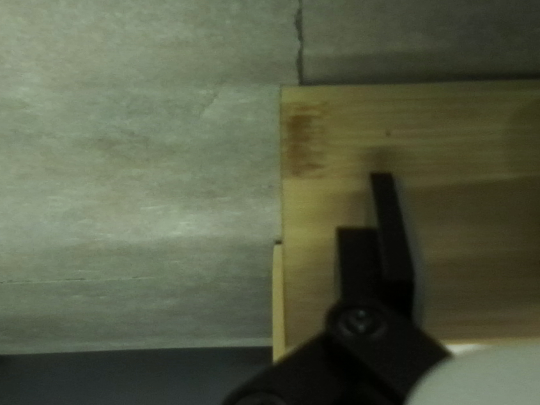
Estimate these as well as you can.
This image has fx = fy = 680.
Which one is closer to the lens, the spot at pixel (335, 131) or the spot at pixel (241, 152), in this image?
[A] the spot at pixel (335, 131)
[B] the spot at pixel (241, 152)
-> [A] the spot at pixel (335, 131)
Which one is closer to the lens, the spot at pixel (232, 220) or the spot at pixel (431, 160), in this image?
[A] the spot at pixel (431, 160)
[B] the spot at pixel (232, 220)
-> [A] the spot at pixel (431, 160)
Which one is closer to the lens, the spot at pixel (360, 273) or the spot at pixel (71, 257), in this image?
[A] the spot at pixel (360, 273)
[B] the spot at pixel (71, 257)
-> [A] the spot at pixel (360, 273)
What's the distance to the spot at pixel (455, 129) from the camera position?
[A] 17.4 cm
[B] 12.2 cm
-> [A] 17.4 cm
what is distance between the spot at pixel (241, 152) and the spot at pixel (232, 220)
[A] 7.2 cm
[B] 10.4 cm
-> [A] 7.2 cm
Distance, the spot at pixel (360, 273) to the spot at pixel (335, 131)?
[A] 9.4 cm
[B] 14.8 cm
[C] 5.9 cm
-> [C] 5.9 cm
